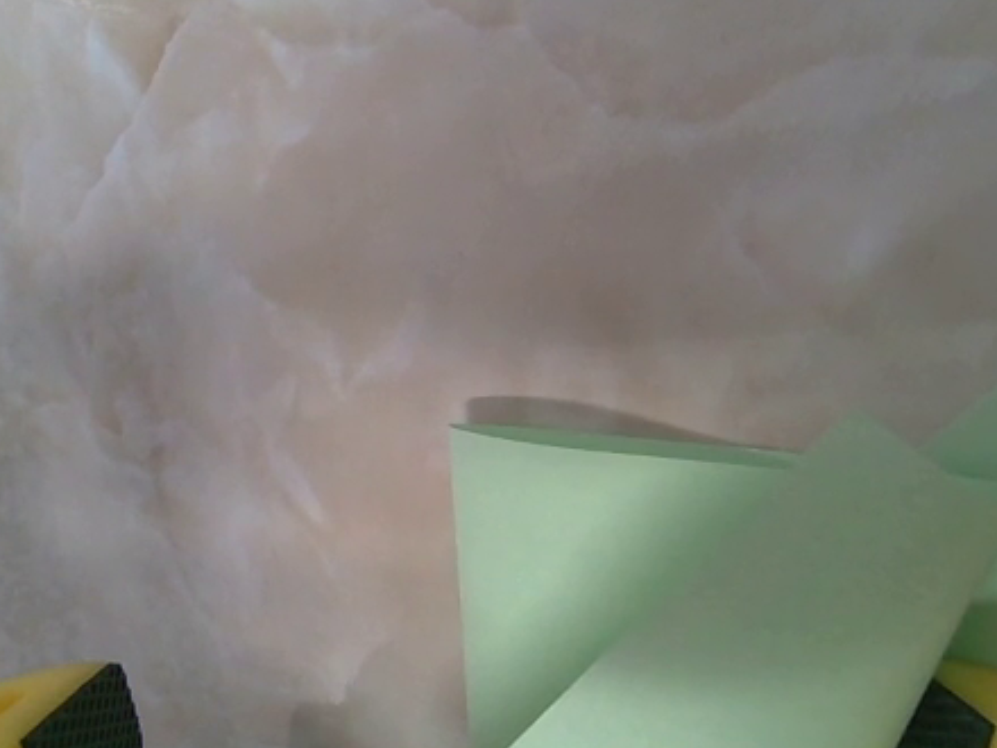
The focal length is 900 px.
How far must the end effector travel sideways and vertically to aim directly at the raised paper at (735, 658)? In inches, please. Right 0.9 inches, up 0.2 inches.
